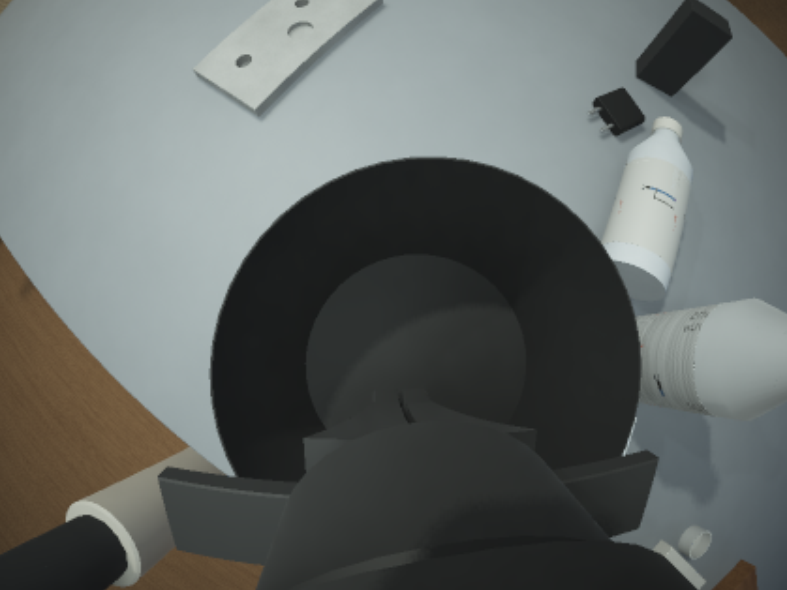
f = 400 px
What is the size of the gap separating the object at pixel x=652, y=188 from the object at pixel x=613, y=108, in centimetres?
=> 1.4 centimetres
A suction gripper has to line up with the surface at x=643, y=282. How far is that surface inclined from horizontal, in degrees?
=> 89°
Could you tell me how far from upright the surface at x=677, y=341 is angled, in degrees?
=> 0°
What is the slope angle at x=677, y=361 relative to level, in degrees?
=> 90°
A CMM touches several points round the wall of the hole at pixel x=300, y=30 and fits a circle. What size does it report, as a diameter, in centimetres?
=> 2.5 centimetres
